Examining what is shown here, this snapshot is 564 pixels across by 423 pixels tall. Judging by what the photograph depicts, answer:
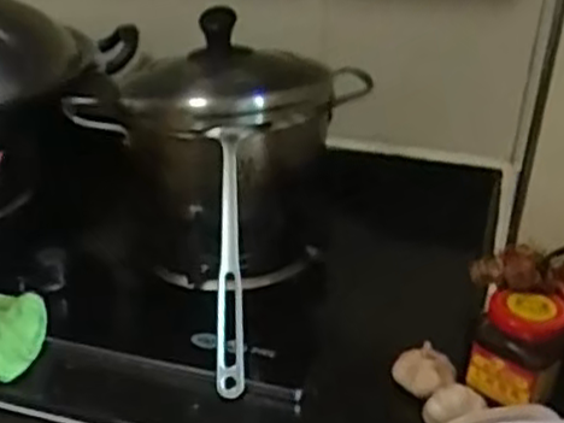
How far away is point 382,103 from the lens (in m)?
1.200

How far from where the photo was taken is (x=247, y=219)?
942 millimetres

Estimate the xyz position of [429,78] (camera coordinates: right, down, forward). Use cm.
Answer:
(20.4, -18.3, 118.3)

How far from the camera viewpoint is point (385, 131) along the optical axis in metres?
1.232

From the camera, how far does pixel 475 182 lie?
1041 millimetres

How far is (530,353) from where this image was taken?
741 mm

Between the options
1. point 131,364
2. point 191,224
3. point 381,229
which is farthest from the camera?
point 381,229

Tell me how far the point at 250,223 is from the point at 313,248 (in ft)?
0.366

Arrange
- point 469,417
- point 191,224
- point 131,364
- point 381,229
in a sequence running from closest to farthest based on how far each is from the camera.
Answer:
1. point 469,417
2. point 131,364
3. point 191,224
4. point 381,229

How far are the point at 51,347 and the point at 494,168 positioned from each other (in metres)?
0.601

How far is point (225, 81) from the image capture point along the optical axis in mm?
831

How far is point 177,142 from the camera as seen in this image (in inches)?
32.84

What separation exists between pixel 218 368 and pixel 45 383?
0.173 meters

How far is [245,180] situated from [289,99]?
10.5 centimetres

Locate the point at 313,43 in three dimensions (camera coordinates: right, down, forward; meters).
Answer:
(0.042, -0.223, 1.131)

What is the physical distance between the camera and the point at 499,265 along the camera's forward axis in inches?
29.54

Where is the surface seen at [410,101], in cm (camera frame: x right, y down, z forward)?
(18.1, -15.5, 120.6)

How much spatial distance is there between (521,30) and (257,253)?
18.54 inches

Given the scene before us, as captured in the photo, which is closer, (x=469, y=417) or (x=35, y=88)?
(x=469, y=417)

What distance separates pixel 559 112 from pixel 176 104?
1.162ft

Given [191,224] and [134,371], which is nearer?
[134,371]

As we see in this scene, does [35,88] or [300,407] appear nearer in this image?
[300,407]

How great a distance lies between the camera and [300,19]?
108.9 centimetres
